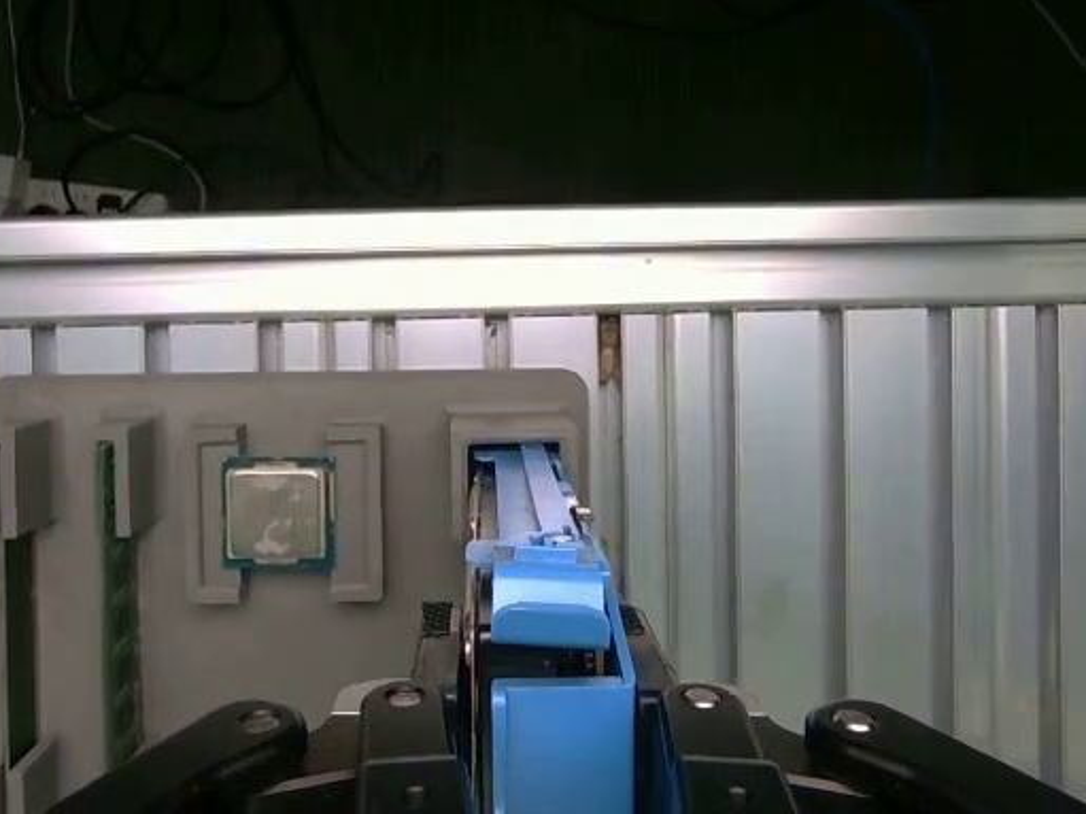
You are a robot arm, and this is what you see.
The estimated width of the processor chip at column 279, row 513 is 0.04 meters.
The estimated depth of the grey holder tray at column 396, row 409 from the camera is 0.29 meters.
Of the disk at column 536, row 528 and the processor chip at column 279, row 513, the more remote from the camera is the processor chip.
